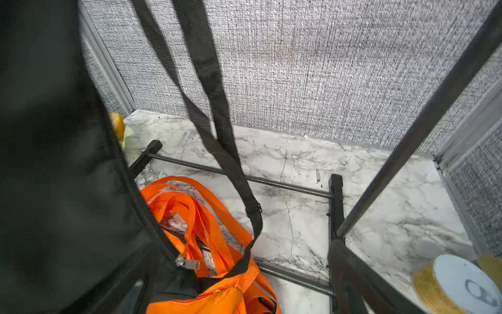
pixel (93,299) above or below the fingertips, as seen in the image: below
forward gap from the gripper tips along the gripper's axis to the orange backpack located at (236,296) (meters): 0.070
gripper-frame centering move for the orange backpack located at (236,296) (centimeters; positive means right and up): [-1.3, -18.1]
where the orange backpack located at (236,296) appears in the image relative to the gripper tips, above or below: below
